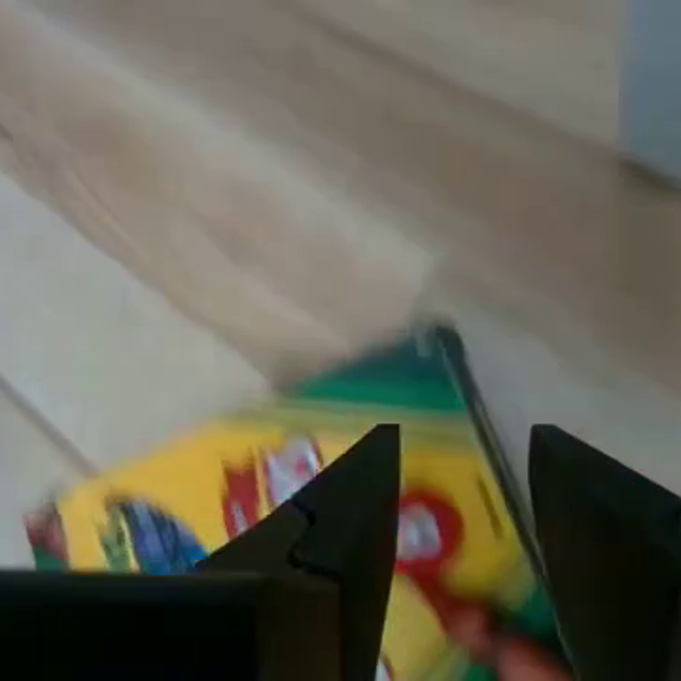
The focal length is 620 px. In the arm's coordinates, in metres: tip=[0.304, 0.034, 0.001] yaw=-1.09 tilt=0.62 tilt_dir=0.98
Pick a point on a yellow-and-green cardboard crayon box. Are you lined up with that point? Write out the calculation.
Yellow-and-green cardboard crayon box: at (144, 521)
Spot straight below the gripper: (482, 447)
Gap right in the image ≈ -0.076 m
Gap up in the image ≈ -0.016 m
Image right, in the arm's axes = (cos(yaw), sin(yaw)) = (cos(-1.09), sin(-1.09)) = (0.462, -0.887)
Image up, in the arm's axes = (-sin(yaw), cos(yaw)) = (0.887, 0.462)
Move = gap right · image right + gap up · image up = -0.076 · (0.462, -0.887) + (-0.016) · (0.887, 0.462) = (-0.049, 0.060) m
Goal = tip + move = (0.304, 0.034) + (-0.049, 0.060) = (0.255, 0.094) m
Distance to move = √((-0.049)² + 0.060²) = 0.077 m
Lined up (within 0.02 m)? 0.077 ≥ 0.02, so no
